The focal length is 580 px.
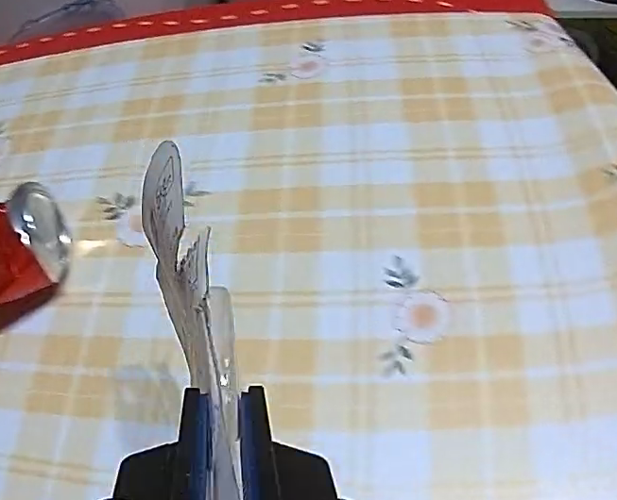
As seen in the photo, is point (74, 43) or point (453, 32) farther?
point (74, 43)

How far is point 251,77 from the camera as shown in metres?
0.425

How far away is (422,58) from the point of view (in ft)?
1.373

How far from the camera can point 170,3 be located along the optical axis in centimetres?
126.3

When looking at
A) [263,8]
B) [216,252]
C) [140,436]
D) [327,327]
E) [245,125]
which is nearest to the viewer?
[140,436]

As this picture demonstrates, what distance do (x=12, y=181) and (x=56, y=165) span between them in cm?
3.6

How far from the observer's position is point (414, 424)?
0.847 ft

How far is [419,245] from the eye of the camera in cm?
31.7

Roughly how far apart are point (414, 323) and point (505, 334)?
0.048 meters

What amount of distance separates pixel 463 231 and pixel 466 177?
0.042m

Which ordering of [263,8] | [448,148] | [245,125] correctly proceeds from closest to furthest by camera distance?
[448,148]
[245,125]
[263,8]

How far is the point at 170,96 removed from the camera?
1.390 feet

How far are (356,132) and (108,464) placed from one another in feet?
0.825

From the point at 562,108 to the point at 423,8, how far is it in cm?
16.4

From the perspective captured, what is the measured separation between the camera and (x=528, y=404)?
10.08 inches

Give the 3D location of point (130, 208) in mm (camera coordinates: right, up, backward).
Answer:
(-112, 26, -358)

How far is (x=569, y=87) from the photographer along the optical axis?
1.222 ft

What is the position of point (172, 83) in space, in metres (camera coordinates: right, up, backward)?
(-0.104, 0.131, -0.434)

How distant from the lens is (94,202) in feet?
1.197

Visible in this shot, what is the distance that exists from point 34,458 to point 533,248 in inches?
11.34

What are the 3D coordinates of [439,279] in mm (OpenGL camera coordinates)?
(70, -15, -304)

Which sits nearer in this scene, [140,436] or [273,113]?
[140,436]

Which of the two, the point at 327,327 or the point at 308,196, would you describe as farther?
the point at 308,196
